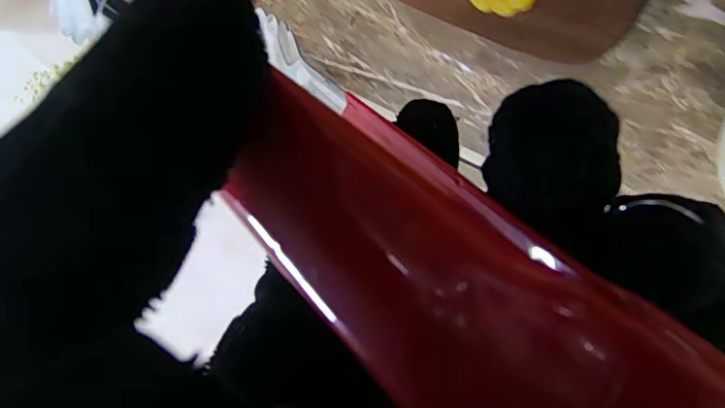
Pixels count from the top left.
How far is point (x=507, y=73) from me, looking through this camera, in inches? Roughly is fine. 12 in
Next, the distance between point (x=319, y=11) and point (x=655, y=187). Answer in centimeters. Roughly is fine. 25 cm
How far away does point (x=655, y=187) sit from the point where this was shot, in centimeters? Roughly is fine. 33 cm
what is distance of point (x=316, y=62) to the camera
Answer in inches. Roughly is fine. 19 in
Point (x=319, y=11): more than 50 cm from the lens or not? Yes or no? no
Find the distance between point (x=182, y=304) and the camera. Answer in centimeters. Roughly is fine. 57 cm
